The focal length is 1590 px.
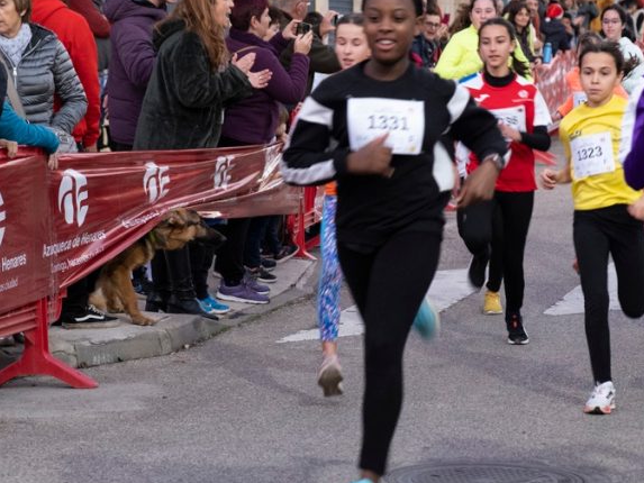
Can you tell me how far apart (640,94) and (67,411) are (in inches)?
119

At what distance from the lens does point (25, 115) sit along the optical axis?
350 inches

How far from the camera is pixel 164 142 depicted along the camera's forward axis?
9753 millimetres

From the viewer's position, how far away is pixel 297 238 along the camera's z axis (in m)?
12.5

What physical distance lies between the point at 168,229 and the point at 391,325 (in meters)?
4.46

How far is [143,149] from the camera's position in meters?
9.73

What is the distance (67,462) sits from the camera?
634 cm

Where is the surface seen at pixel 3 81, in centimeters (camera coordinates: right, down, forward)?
(-152, -77, 769)

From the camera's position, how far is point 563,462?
628 cm

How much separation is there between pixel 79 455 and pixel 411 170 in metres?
2.02

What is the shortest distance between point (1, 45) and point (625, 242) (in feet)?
11.7

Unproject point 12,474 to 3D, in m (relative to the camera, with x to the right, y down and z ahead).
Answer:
(-1.18, 0.89, 6.15)

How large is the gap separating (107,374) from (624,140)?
3256mm

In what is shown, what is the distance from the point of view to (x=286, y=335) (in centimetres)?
956

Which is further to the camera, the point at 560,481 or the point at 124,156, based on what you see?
the point at 124,156

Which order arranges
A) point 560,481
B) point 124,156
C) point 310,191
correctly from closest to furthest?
1. point 560,481
2. point 124,156
3. point 310,191

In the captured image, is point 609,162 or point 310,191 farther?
point 310,191

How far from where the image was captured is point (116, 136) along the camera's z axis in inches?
402

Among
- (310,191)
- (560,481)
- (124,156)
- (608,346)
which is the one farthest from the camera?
(310,191)

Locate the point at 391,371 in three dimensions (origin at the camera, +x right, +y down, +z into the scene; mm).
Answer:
(227, 422, 5166)

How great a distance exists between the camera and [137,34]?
9.93 metres

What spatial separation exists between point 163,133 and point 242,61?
0.66 meters

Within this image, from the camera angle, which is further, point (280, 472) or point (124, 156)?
point (124, 156)
